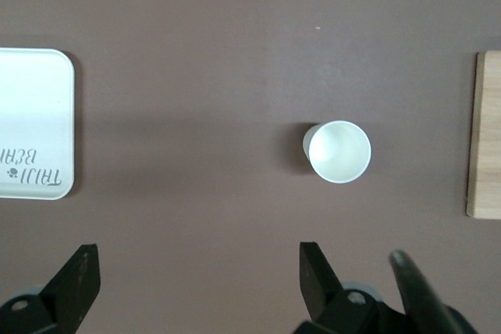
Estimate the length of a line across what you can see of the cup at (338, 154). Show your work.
Real size ≈ 8.7 cm
Edges: (330, 121), (346, 183)
Size in the image = √((346 - 330)² + (183 - 121)²) = 64 px
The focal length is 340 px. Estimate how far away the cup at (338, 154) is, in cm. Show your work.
Depth = focal length × real size / size in the image = 340 × 8.7 / 64 = 46.2 cm
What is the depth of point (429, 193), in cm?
49.8
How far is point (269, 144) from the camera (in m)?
0.499
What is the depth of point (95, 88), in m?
0.501
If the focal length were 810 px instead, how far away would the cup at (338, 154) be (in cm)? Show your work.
Depth = focal length × real size / size in the image = 810 × 8.7 / 64 = 110.1 cm
